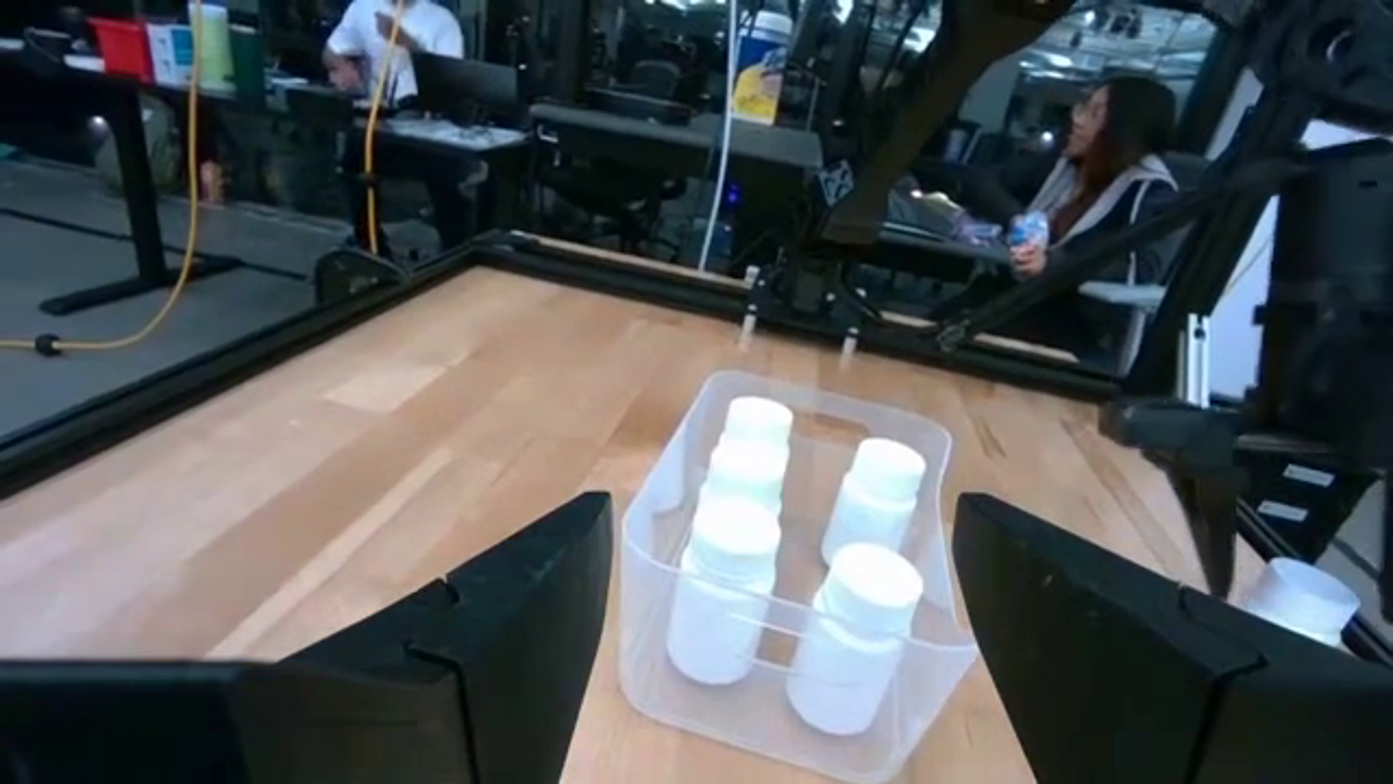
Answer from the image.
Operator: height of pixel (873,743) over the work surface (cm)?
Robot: It's 2.7cm up.
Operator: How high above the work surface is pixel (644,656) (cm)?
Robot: Its height is 3.0cm.
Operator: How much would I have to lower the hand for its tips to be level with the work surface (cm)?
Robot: I'd estimate 17.9cm.
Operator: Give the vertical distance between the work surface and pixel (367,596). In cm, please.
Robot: Its height is 0.0cm.
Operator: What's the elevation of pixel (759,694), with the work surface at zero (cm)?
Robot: It's 3.0cm up.
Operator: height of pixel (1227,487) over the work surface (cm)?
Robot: Its height is 11.3cm.
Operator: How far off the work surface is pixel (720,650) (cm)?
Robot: It's 4.8cm up.
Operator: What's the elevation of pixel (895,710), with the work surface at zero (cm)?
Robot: Its height is 4.3cm.
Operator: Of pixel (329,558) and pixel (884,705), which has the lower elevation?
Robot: It's pixel (329,558).
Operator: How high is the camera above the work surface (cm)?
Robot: The camera is at 24.1cm.
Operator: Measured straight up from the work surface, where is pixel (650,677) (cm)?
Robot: Its height is 2.0cm.
